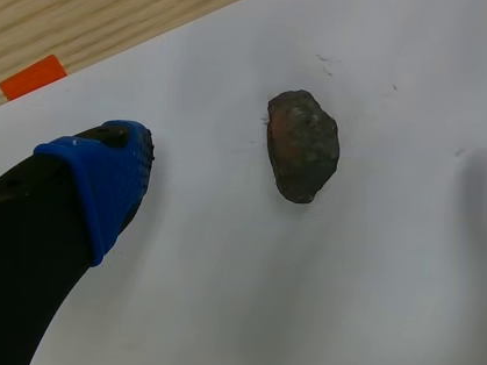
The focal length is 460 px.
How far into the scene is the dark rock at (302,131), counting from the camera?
Looks like 117 mm.
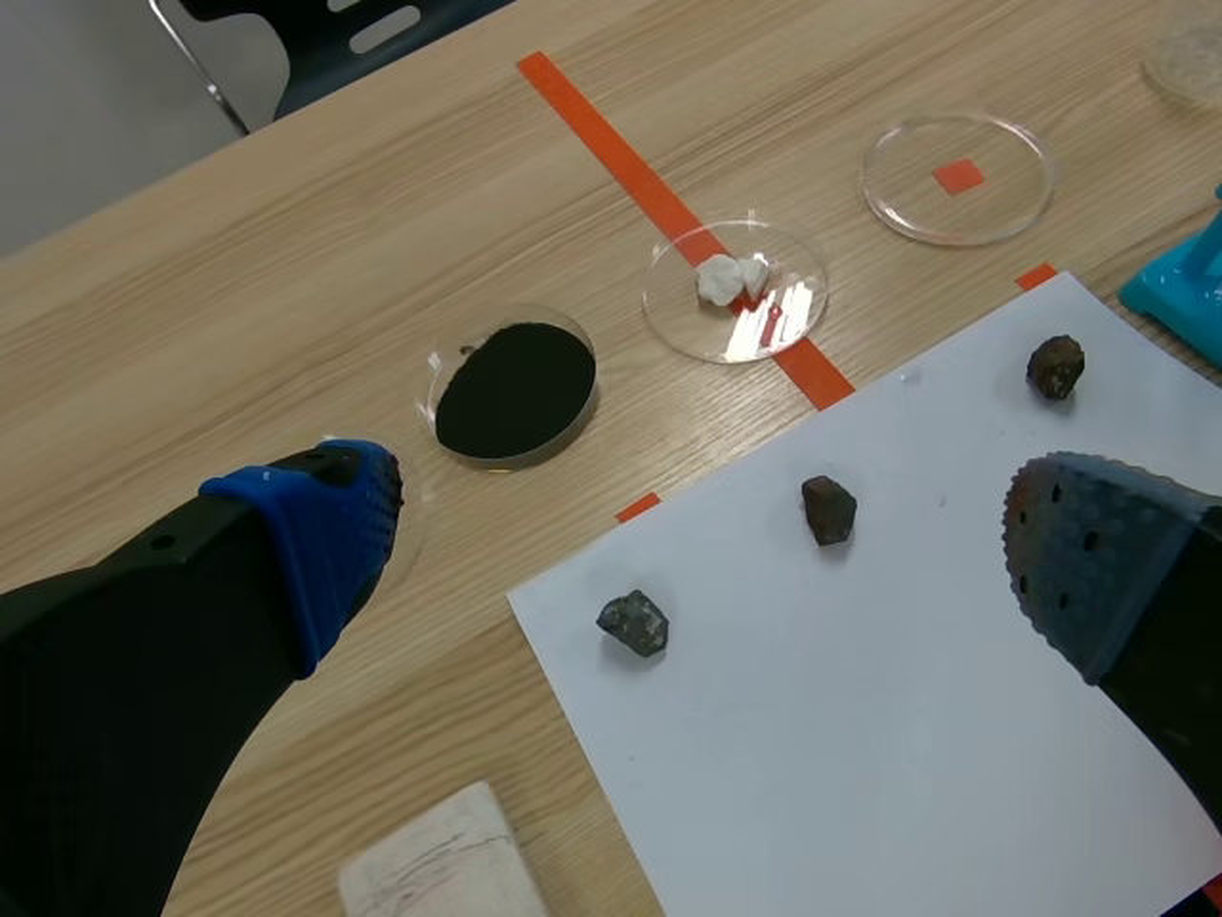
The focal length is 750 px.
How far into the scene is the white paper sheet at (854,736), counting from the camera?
Looks like 269 mm.
